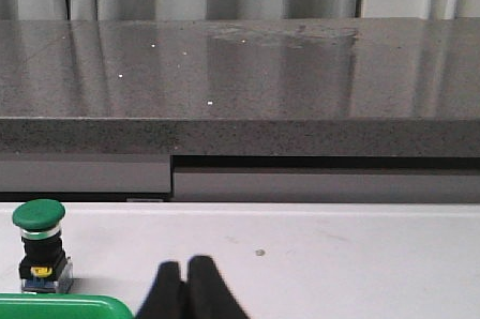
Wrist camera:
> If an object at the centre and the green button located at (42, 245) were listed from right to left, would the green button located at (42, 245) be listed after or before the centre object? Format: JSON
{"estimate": "after"}
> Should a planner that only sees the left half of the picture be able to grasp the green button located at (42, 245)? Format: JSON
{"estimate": "yes"}
